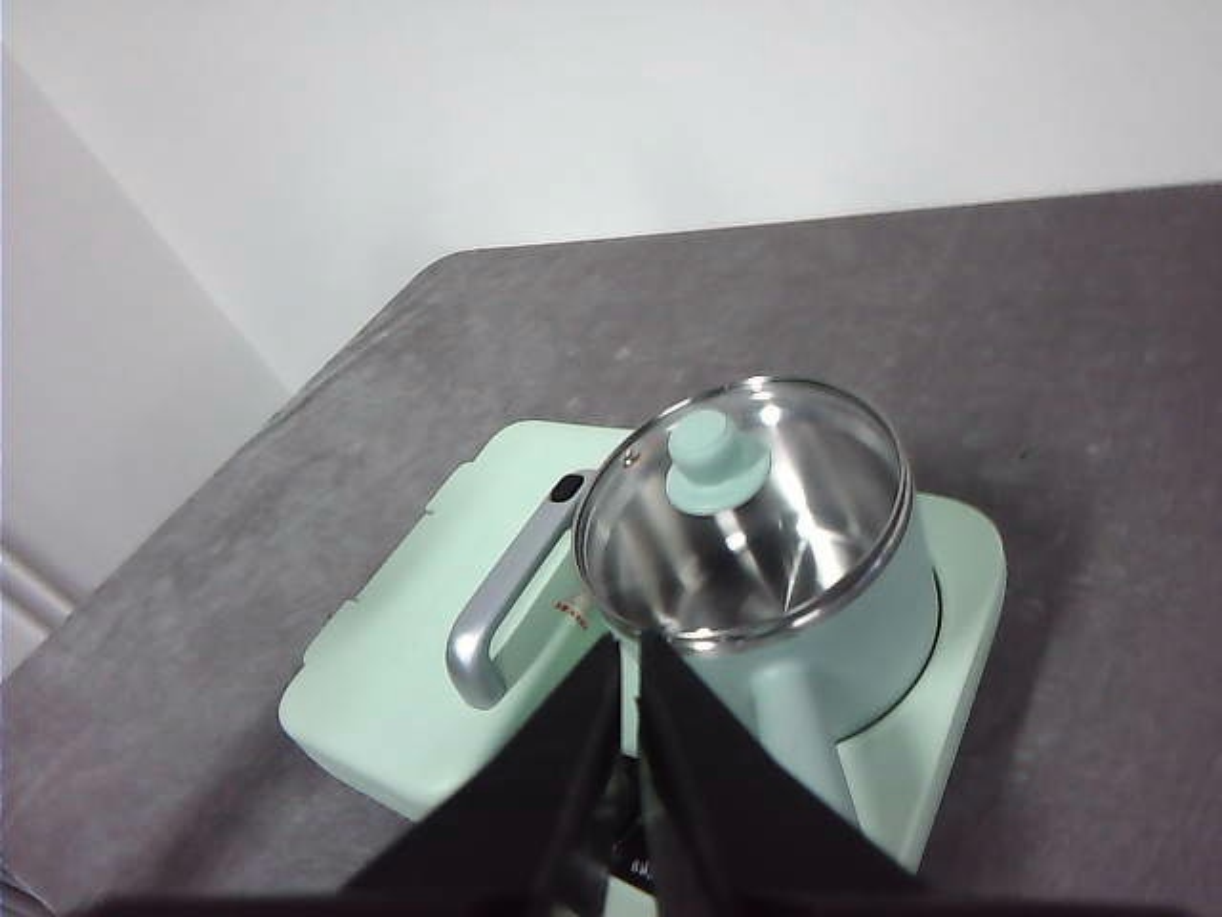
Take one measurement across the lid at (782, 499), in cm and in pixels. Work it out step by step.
Physical size: about 15.3 cm
Edge pixels: (579, 567), (903, 459)
Size in pixels = sqrt((903 - 579)^2 + (567 - 459)^2) = 342 px
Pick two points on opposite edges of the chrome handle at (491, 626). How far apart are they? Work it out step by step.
Physical size: about 10.9 cm
Edge pixels: (463, 696), (544, 500)
Size in pixels = sqrt((544 - 463)^2 + (696 - 500)^2) = 212 px
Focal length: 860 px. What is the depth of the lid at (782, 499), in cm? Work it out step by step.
Distance = focal length * physical size / size in pixels = 860 * 15.3 / 342 = 38.5 cm
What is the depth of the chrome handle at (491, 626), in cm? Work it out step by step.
Distance = focal length * physical size / size in pixels = 860 * 10.9 / 212 = 44.2 cm
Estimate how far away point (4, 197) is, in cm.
125.8
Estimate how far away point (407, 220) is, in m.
1.139
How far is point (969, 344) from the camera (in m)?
0.615
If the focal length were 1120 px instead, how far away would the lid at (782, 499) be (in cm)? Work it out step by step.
Distance = focal length * physical size / size in pixels = 1120 * 15.3 / 342 = 50.1 cm
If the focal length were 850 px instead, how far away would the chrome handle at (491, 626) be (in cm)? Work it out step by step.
Distance = focal length * physical size / size in pixels = 850 * 10.9 / 212 = 43.7 cm
